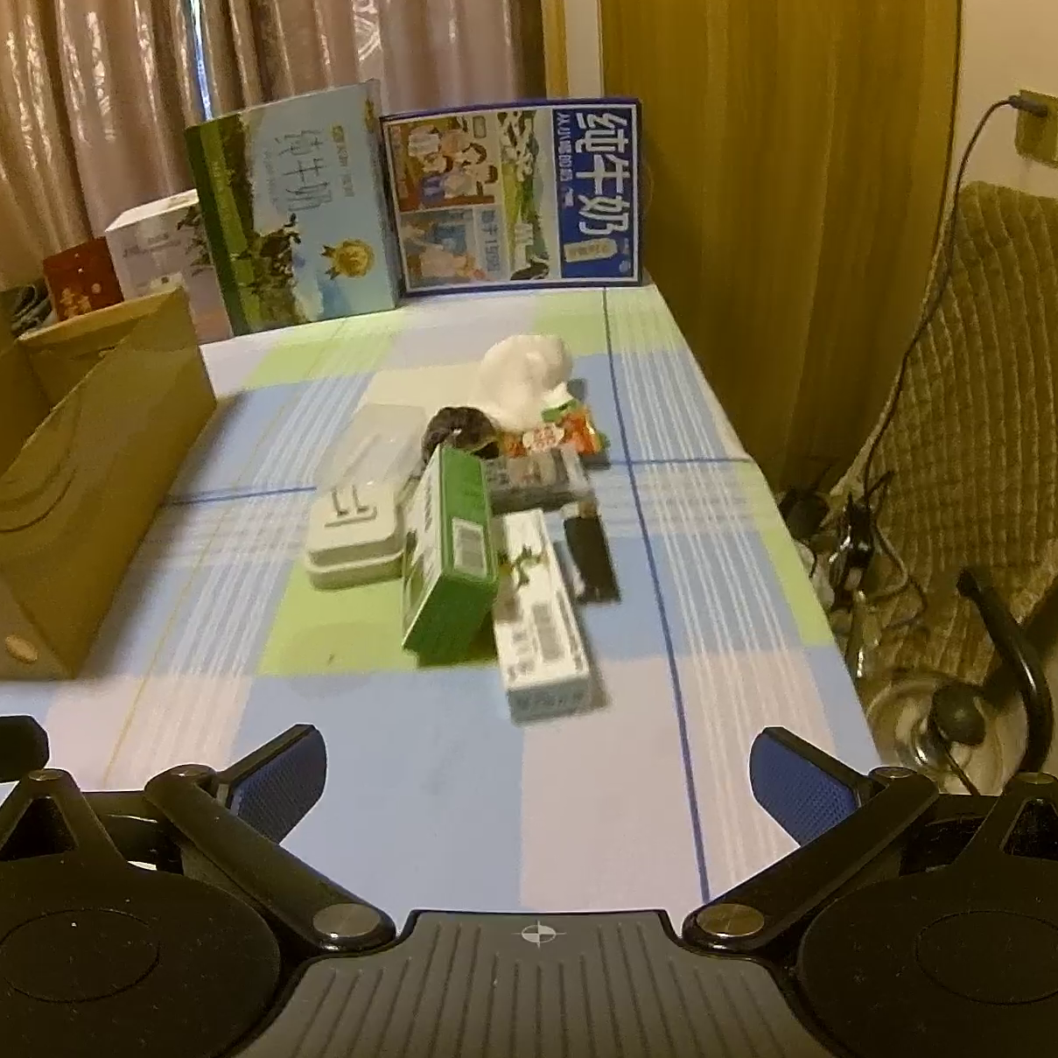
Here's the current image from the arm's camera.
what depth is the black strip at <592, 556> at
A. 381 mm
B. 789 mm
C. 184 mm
A.
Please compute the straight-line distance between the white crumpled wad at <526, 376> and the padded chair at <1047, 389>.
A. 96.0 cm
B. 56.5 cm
B.
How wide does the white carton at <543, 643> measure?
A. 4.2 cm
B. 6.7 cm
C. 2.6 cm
A.
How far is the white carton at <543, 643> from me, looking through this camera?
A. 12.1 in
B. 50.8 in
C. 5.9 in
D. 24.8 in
A.
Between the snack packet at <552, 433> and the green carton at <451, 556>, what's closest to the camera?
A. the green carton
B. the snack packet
A.
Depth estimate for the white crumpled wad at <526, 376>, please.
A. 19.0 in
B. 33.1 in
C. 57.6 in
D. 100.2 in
A.
